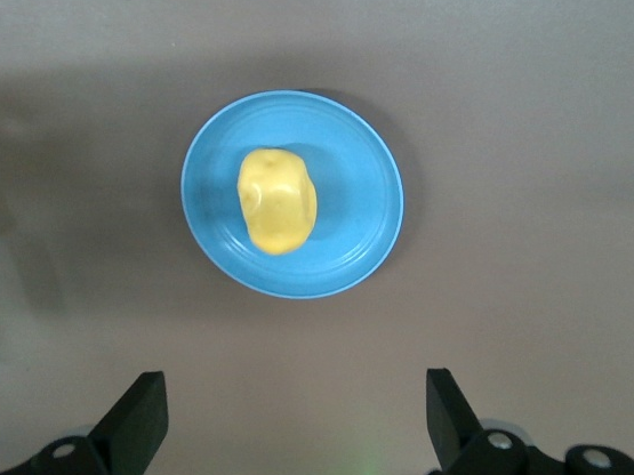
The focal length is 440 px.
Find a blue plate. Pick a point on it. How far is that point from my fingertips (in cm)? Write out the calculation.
Where the fingertips would meet: pixel (296, 378), depth ≈ 16.4 cm
Blue plate: pixel (352, 167), depth ≈ 39.0 cm
Ahead = object depth - fingertip depth = 39.0 - 16.4 = 22.6 cm
Right of the fingertips ≈ 3.4 cm
Down from the fingertips ≈ -10.4 cm
Straight-line distance = √(ahead² + right² + down²) = √(22.6² + 3.4² + (-10.4)²) = 25.1 cm
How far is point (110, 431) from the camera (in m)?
0.114
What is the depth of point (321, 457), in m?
0.569
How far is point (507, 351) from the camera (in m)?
0.464
